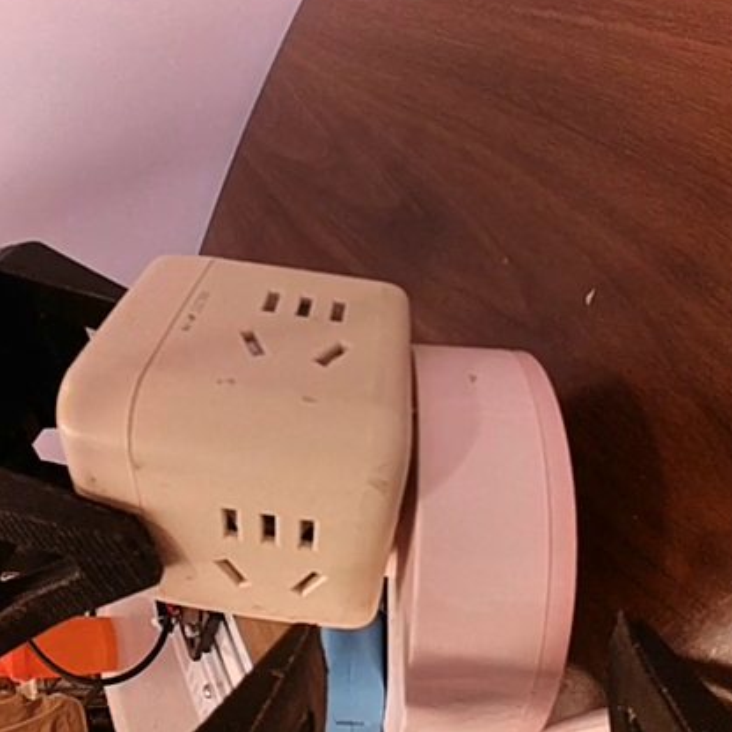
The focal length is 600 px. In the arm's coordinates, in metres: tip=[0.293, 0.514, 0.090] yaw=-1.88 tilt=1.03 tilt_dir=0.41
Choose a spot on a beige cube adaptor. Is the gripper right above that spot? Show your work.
Beige cube adaptor: pixel (234, 410)
Going straight down, the gripper lands at: (466, 655)
Error right in the picture ~ -0.006 m
Error up in the picture ~ 0.040 m
Picture right, in the arm's axes = (cos(yaw), sin(yaw)) = (cos(-1.88), sin(-1.88)) = (-0.304, -0.953)
Picture up, in the arm's axes = (-sin(yaw), cos(yaw)) = (0.953, -0.304)
Move = error right * picture right + error up * picture up = -0.006 * (-0.304, -0.953) + 0.040 * (0.953, -0.304) = (0.040, -0.006) m
Goal = tip + move = (0.293, 0.514) + (0.040, -0.006) = (0.333, 0.508) m
Length of the move = sqrt(0.040**2 + (-0.006)**2) = 0.040 m
Lined up (within 0.02 m)? 0.040 >= 0.02, so no
